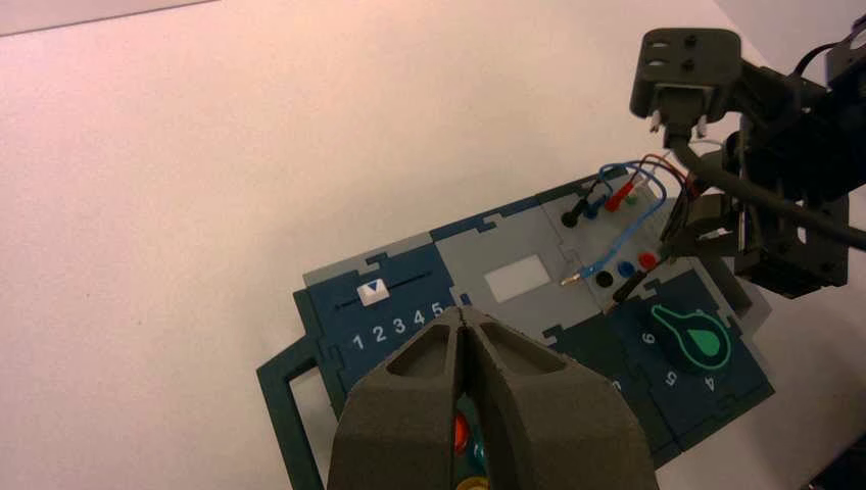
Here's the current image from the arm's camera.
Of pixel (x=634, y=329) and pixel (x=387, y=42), pixel (x=387, y=42) is lower.
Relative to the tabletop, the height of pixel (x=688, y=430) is 8.5 cm.
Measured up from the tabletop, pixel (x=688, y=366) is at 9.6 cm.
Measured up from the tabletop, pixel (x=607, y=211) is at 8.4 cm.
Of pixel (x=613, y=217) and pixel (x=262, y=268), pixel (x=613, y=217) is higher.
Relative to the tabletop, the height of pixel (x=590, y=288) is 8.4 cm.
